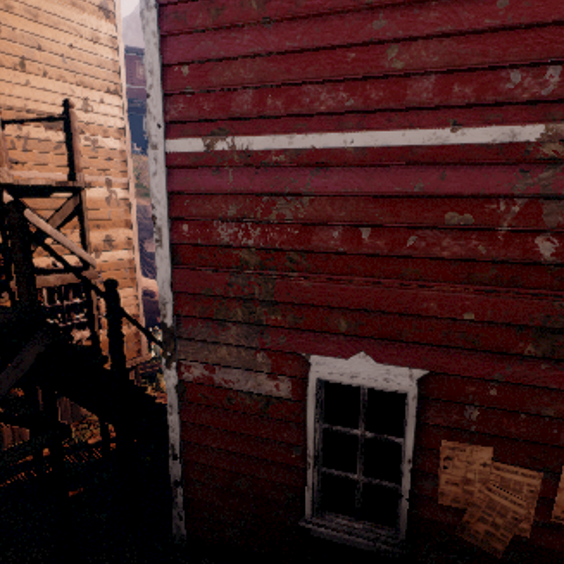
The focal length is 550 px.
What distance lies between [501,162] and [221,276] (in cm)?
241

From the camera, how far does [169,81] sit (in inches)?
196

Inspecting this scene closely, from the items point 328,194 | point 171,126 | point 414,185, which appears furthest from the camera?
point 171,126

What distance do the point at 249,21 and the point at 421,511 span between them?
13.3 feet

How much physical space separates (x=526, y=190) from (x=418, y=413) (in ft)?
5.85

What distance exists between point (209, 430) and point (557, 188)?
11.8 feet

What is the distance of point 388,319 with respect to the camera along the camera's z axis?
430 cm

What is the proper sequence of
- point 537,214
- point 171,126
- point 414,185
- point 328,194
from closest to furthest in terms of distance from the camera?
point 537,214 → point 414,185 → point 328,194 → point 171,126

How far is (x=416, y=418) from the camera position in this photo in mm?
4247

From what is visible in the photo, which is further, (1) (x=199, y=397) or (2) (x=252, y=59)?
(1) (x=199, y=397)

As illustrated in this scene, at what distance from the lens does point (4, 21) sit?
10.4 m

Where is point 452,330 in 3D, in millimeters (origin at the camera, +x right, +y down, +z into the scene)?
(1279, 384, 4066)

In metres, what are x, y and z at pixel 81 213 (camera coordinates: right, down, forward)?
(-3.17, -0.99, 9.30)

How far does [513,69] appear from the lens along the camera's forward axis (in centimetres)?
377

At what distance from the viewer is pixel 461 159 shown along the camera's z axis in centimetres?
394

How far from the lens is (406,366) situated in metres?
4.25

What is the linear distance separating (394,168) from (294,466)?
267cm

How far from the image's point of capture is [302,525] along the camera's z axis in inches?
187

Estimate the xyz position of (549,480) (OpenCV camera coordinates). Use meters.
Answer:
(1.99, 1.48, 3.82)

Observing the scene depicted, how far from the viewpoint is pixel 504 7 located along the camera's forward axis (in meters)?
3.76

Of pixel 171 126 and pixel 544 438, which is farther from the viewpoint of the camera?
pixel 171 126

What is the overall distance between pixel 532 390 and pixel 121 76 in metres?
11.4
